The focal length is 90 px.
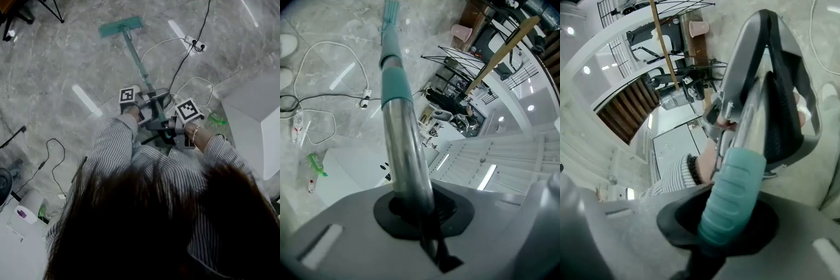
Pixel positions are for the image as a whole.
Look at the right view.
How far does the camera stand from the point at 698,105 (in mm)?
3847

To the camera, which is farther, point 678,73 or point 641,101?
point 641,101

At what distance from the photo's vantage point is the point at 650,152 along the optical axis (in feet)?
11.728

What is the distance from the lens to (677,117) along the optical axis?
13.930ft

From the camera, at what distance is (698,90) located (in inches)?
58.79

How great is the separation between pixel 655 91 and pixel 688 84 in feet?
9.065

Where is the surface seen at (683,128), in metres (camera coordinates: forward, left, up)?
(2.202, 0.377, 0.271)

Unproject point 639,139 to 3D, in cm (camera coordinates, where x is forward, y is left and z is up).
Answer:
(323.8, 219.7, 1.4)

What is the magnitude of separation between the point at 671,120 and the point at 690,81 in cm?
305.1

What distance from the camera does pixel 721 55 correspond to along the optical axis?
42.68 inches

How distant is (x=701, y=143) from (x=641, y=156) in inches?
90.22

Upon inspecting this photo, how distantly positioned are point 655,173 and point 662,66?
321.7 centimetres

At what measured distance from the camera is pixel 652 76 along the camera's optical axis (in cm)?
215.3

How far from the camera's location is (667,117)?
4.297m

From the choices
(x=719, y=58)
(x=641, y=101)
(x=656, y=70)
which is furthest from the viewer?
(x=641, y=101)

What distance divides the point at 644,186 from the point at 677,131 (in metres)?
2.008

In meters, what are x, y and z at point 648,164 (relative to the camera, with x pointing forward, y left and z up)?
(3.160, 1.833, -0.829)

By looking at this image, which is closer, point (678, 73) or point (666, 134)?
point (678, 73)

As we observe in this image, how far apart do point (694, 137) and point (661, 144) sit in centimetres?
76.1

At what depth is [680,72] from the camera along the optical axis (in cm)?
125.3

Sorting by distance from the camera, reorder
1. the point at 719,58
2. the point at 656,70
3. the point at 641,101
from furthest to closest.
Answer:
the point at 641,101 → the point at 656,70 → the point at 719,58

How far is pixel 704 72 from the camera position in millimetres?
1388
